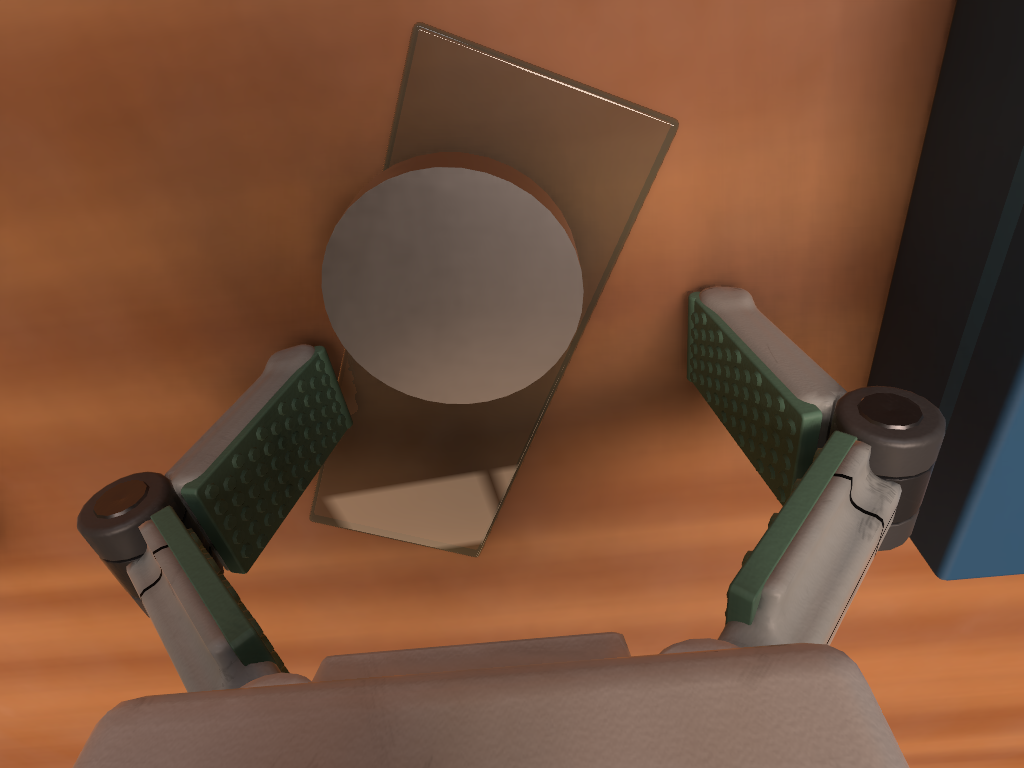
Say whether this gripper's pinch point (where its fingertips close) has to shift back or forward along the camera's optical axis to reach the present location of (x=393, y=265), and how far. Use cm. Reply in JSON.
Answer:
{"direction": "back", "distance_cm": 3.1}

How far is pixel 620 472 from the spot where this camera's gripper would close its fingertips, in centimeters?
5.3

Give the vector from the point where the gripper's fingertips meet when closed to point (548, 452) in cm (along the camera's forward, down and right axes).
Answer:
(1.7, 2.8, 1.2)

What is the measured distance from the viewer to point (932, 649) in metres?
0.23

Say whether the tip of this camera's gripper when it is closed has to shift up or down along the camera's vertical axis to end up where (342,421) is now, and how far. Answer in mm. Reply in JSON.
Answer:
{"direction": "down", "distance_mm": 18}

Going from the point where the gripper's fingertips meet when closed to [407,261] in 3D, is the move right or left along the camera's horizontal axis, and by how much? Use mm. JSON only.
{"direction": "left", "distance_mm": 20}

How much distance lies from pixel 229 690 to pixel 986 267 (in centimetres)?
13.6

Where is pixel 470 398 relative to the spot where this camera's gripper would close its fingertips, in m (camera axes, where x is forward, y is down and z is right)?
(-0.011, 0.012, -0.008)

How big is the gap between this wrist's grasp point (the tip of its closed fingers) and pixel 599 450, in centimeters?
4.2

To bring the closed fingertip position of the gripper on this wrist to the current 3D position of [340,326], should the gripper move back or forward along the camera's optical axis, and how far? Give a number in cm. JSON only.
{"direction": "back", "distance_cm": 2.3}

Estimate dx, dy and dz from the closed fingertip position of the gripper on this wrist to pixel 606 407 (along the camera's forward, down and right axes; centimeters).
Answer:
(0.8, 1.5, 2.8)

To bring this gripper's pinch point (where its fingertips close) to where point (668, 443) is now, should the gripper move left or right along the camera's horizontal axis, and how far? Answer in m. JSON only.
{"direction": "right", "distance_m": 0.046}

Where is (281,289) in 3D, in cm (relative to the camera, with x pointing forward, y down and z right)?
(14.6, -2.3, -5.5)

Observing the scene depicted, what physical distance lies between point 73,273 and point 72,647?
0.540 ft

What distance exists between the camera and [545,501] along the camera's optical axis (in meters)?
0.19

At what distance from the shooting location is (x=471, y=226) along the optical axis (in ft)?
0.40

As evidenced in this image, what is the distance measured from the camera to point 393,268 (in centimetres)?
12.8

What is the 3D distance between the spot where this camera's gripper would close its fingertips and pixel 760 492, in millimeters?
91

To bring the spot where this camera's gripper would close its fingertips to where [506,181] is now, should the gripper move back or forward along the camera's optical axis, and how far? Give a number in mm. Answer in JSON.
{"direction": "back", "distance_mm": 41}

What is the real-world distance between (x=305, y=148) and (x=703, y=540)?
0.16 m
